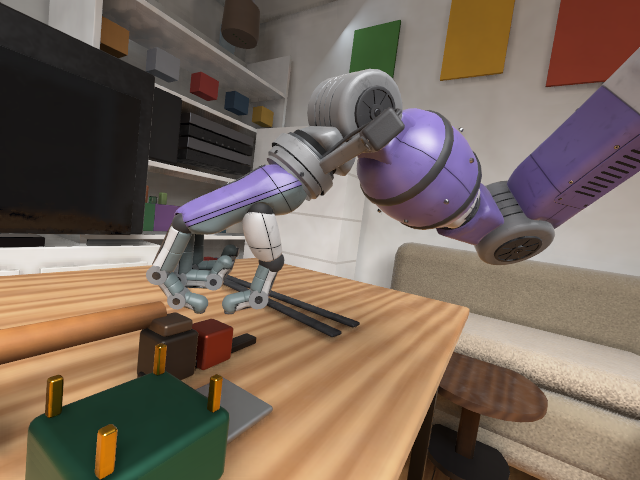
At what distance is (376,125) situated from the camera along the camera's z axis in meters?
0.196

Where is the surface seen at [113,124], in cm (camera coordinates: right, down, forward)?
(-90.7, -50.7, 131.2)

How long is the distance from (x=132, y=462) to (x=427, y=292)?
1691 millimetres

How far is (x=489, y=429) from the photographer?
1102 millimetres

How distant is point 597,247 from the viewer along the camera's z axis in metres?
1.497

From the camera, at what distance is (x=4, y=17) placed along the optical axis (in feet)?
3.305

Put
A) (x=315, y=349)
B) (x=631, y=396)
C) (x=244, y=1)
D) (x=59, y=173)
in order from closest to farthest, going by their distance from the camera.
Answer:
(x=315, y=349) < (x=631, y=396) < (x=59, y=173) < (x=244, y=1)

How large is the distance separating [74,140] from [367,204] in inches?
64.13

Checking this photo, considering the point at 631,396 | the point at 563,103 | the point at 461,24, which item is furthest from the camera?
the point at 461,24

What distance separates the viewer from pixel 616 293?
129.3 cm

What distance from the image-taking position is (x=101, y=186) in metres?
1.308

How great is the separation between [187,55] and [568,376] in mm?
2545

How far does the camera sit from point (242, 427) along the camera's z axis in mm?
295

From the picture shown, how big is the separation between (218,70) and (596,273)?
247.5 centimetres

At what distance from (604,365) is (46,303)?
1659 millimetres

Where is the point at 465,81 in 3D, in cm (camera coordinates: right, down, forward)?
(88.0, -95.8, 180.7)

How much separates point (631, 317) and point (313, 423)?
163.6 cm

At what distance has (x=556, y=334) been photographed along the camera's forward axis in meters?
1.389

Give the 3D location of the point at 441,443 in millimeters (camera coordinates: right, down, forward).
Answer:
(444, 743, 1091)

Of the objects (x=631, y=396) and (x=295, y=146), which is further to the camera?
(x=631, y=396)

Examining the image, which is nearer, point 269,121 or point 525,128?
point 525,128

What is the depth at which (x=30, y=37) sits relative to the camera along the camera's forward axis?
106.6 centimetres

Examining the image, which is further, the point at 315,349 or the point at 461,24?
the point at 461,24
